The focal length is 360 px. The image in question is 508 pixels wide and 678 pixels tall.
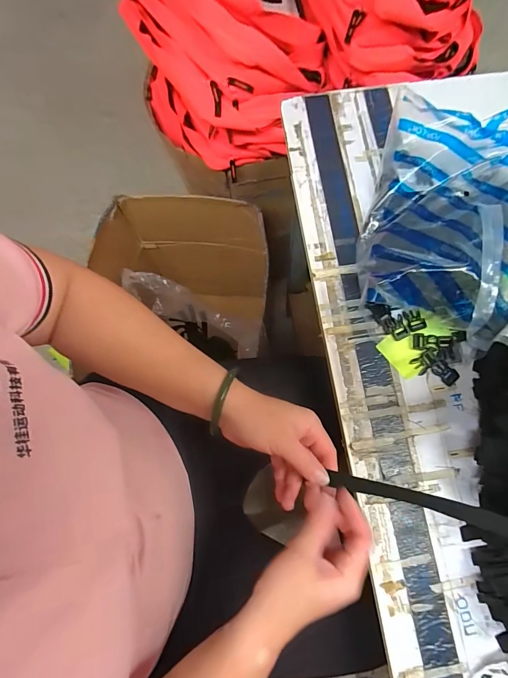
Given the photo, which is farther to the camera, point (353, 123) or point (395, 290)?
point (353, 123)

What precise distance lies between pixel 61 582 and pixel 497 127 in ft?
1.956

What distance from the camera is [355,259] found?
49.3 centimetres

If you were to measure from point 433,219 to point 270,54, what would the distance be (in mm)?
475

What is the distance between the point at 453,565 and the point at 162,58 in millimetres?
970

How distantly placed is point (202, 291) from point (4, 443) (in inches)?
46.47

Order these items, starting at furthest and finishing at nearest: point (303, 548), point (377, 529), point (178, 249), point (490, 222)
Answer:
point (178, 249) → point (490, 222) → point (377, 529) → point (303, 548)

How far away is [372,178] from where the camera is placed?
546mm

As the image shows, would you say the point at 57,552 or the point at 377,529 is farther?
the point at 377,529

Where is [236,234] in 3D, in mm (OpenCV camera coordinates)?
(-41, -281, 1034)

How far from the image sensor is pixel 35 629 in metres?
0.174

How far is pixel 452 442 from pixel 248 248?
826 millimetres

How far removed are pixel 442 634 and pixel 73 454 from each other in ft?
1.347

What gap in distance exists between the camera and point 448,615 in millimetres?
336

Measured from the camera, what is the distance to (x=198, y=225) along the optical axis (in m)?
1.021

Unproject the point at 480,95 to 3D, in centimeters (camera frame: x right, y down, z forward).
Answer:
(39.7, -41.7, 64.0)

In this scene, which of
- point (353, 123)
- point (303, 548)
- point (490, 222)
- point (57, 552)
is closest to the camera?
point (57, 552)

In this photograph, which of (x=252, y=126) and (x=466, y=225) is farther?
(x=252, y=126)

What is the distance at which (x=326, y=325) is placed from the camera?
18.23 inches

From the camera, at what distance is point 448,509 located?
0.940 ft

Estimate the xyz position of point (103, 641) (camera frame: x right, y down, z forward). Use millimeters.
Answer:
(-90, 181, 201)

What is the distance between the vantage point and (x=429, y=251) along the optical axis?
0.421m

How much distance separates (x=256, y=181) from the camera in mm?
946
